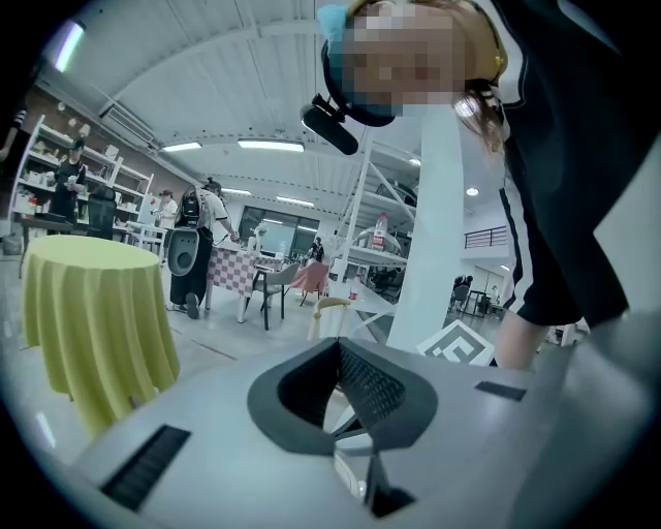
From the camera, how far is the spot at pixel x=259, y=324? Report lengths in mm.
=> 1644 millimeters
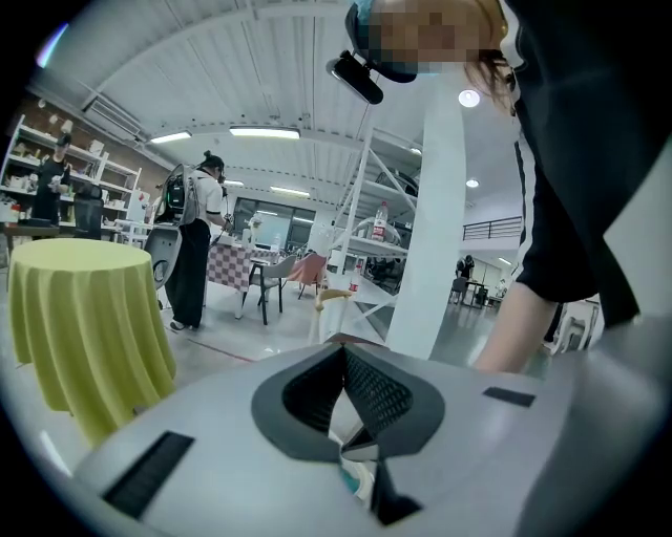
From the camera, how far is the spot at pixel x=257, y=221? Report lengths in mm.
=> 1578 millimeters
